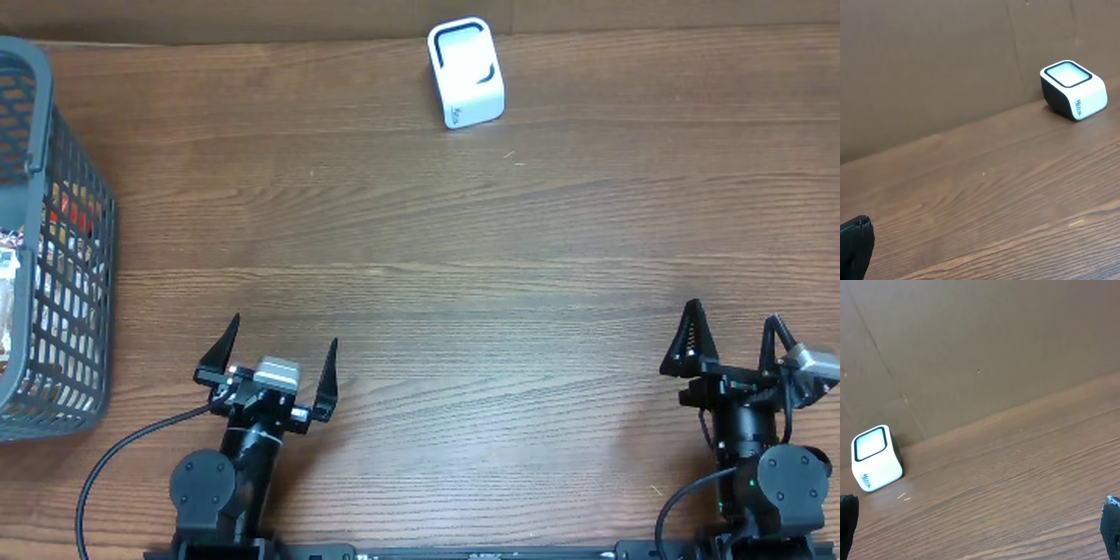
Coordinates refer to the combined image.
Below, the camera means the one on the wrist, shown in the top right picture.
the scanner located at (1073,90) approach depth from the jaw tips	40.8 cm
the scanner located at (1073,90) left-right offset from the fingertips	Right 13.5 cm
